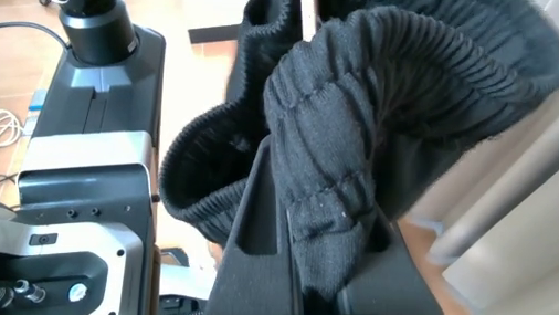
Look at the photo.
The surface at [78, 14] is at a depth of 44.4 cm.
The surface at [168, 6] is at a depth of 215.3 cm.
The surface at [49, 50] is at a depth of 205.5 cm.
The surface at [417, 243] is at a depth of 128.4 cm.
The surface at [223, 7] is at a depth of 184.7 cm.
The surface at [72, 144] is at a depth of 42.2 cm.
